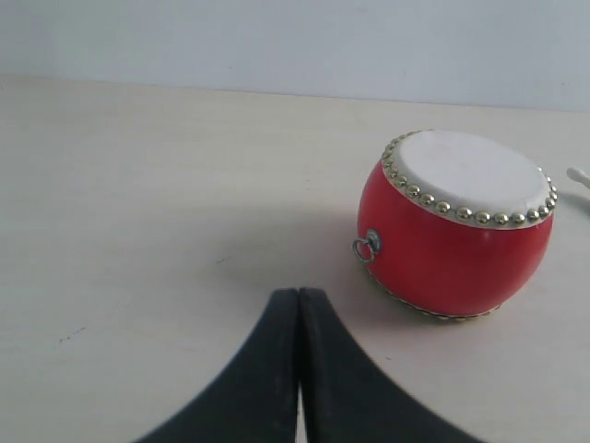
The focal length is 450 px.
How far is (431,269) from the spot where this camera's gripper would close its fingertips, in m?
0.21

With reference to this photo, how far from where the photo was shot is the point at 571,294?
38.1cm

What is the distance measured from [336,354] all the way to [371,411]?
0.02 m

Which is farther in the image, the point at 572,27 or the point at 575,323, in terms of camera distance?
the point at 572,27

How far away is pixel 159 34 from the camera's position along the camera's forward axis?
2.002 feet

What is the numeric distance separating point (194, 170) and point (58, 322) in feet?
0.69

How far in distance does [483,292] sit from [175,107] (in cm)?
44.4

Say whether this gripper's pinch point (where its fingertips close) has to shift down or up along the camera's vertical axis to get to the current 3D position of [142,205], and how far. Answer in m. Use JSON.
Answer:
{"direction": "up", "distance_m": 0.027}

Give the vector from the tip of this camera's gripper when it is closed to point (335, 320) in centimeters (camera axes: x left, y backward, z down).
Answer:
(-0.7, 2.2, -0.6)

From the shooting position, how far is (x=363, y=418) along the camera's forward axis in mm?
64

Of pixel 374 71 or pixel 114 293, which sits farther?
pixel 374 71

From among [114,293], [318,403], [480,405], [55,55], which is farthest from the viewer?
[55,55]

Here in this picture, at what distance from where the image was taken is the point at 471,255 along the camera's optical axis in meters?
0.29

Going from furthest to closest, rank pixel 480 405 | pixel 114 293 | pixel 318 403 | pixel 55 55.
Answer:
pixel 55 55 > pixel 114 293 > pixel 480 405 > pixel 318 403

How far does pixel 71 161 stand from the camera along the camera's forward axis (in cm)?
47.1

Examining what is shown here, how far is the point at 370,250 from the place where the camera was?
0.33m

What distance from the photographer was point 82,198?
0.42 m

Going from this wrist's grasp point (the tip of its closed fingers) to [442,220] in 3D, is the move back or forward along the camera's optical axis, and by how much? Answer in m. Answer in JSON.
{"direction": "forward", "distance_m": 0.170}

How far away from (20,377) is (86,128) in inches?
12.71

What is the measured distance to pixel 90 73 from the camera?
25.03 inches

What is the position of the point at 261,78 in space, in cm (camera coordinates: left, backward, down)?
(4.6, -65.7, -17.5)

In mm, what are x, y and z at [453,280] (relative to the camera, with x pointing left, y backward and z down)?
(-107, -305, 53)

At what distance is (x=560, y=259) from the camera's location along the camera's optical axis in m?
0.42

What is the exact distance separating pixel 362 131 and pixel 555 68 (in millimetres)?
326

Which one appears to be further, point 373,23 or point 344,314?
point 373,23

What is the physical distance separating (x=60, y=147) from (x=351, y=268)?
0.34 m

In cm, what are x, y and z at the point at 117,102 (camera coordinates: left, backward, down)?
(22.8, -59.2, -12.6)
